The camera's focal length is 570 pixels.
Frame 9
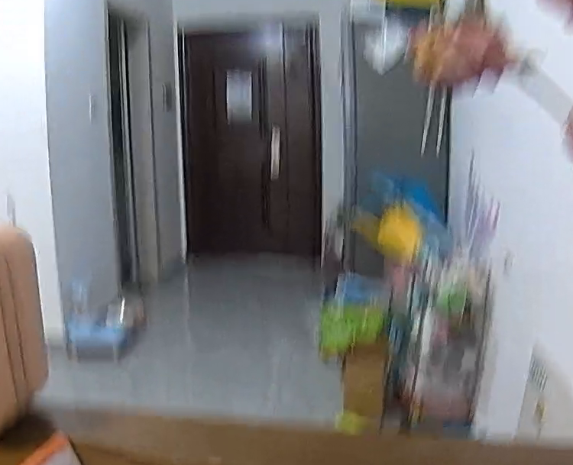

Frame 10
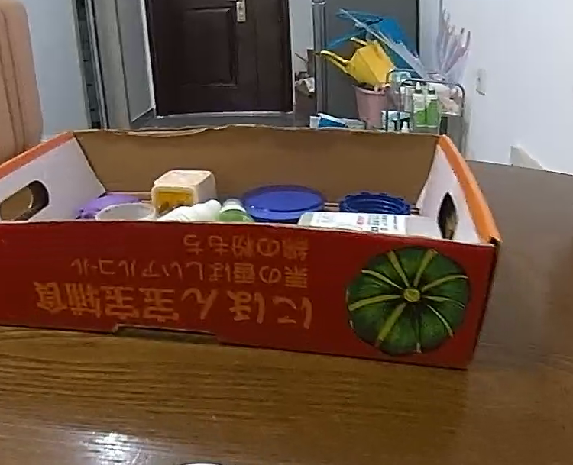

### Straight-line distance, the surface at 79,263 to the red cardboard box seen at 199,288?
0.06 metres

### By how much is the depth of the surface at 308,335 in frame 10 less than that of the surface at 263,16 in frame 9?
4.35 metres

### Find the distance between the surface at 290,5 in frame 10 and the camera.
4.52 metres

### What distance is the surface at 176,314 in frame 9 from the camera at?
3.52 metres

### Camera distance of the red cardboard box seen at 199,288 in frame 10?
0.28 metres

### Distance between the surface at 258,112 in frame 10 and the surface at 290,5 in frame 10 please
0.99 metres

